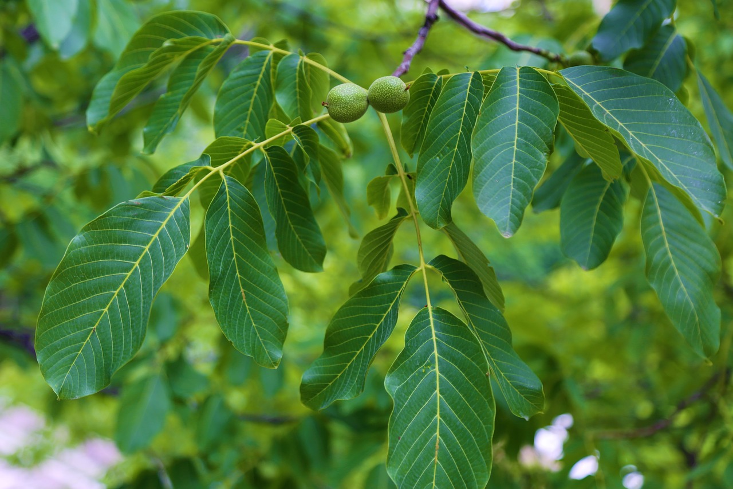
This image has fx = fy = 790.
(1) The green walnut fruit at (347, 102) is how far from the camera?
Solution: The camera is 0.589 m from the green walnut fruit at (347, 102).
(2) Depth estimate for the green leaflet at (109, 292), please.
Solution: Depth: 0.537 m.
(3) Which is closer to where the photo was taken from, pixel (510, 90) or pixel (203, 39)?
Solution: Pixel (510, 90), by the look of it.
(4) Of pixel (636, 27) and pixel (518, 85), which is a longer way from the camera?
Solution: I'd go with pixel (636, 27).
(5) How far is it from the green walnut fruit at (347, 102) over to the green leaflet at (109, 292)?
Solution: Best guess: 0.218 m.
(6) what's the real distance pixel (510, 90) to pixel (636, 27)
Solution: My estimate is 0.253 m.
